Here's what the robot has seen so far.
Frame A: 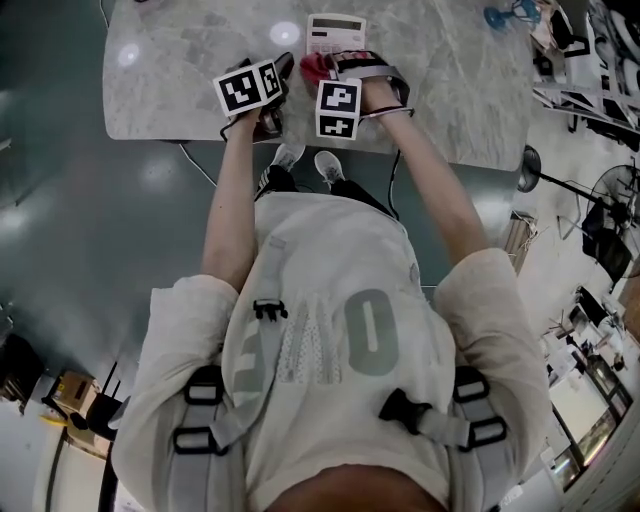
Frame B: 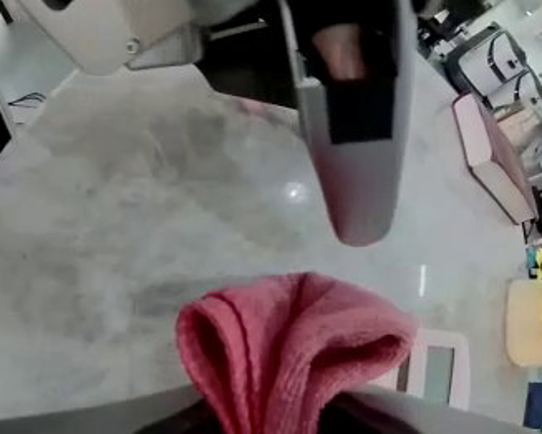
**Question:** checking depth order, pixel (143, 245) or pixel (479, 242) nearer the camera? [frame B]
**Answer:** Pixel (143, 245).

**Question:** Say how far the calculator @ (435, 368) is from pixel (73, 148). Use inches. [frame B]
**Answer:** Approximately 9.6 inches.

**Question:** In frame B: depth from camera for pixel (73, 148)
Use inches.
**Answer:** Approximately 4.6 inches.

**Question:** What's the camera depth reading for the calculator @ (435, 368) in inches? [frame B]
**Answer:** Approximately 4.7 inches.

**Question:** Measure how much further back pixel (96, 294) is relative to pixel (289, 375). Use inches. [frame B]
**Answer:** Approximately 1.3 inches.

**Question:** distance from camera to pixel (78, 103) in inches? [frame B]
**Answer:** Approximately 4.9 inches.

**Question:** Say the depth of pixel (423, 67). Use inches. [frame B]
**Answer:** Approximately 14.9 inches.

